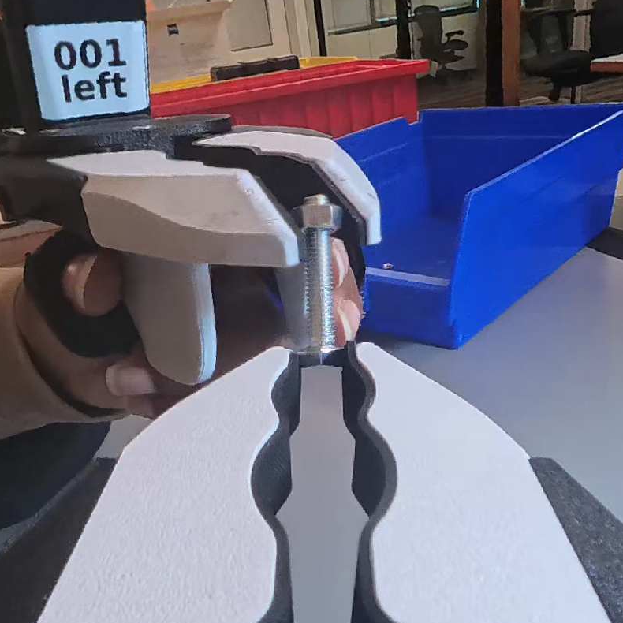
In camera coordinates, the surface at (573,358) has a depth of 38 centimetres.
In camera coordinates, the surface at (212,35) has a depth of 153 centimetres.
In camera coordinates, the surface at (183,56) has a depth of 151 centimetres.
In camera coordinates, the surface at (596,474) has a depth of 28 centimetres.
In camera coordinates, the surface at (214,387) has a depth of 11 centimetres.
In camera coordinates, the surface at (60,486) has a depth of 33 centimetres.
